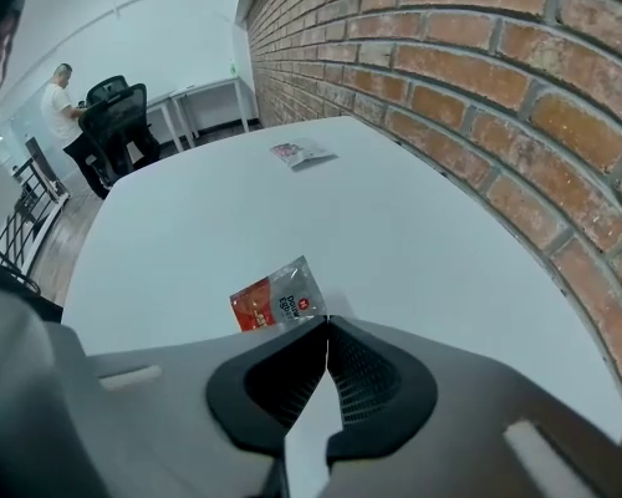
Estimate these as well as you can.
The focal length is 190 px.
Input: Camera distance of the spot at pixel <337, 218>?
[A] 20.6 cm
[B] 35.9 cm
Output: A
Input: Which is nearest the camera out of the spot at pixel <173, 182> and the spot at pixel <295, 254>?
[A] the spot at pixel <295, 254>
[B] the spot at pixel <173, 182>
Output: A
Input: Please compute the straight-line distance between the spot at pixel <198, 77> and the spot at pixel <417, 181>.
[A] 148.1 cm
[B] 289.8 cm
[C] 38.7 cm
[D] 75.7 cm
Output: B
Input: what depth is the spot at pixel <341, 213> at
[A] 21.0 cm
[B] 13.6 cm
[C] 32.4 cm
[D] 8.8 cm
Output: A
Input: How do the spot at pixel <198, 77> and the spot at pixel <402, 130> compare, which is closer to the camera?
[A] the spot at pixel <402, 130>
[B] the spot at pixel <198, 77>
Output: A
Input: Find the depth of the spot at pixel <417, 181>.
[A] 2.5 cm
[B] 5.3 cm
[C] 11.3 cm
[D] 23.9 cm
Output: D
